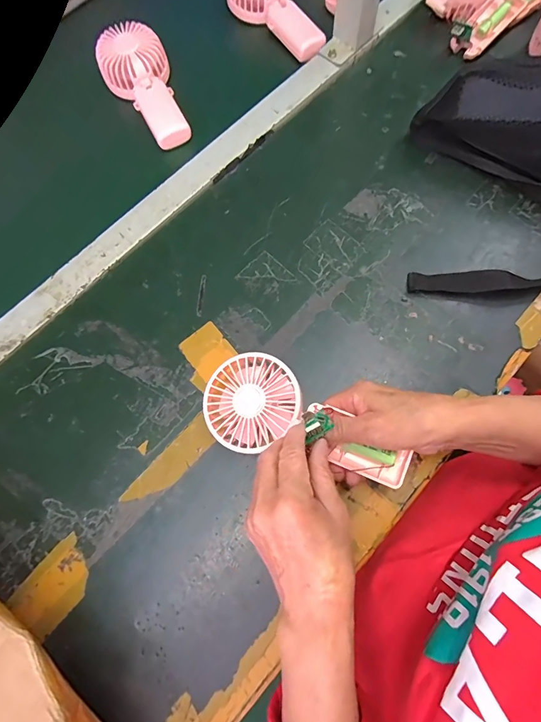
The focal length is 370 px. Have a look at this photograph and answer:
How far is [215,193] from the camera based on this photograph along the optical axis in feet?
1.48

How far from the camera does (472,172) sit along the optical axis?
43.3 centimetres

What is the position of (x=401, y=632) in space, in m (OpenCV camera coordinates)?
(0.109, 0.224, 0.300)

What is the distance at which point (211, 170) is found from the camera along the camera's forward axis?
451 mm

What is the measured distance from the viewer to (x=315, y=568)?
233 mm

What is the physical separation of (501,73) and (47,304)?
53.7 centimetres

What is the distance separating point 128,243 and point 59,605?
365 mm

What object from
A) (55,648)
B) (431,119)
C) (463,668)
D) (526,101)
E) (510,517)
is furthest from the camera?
(431,119)

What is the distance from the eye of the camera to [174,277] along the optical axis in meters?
0.42

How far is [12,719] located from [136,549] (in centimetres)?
14.1

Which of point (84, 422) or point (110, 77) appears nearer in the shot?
point (84, 422)

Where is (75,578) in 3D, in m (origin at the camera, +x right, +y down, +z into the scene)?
(-0.174, 0.194, 0.328)

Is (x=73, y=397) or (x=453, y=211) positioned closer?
(x=73, y=397)

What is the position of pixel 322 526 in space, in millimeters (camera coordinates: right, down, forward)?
(34, 108, 238)

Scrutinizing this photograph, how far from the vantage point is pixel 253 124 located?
1.522 ft

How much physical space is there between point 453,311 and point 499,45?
400 millimetres

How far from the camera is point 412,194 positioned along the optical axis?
0.43m

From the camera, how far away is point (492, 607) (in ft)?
0.64

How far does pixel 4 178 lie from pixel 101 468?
39.6 centimetres

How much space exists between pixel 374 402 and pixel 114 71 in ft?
1.70

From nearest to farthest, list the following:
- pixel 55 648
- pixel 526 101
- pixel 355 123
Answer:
pixel 55 648 < pixel 526 101 < pixel 355 123

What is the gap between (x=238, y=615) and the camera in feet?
1.02
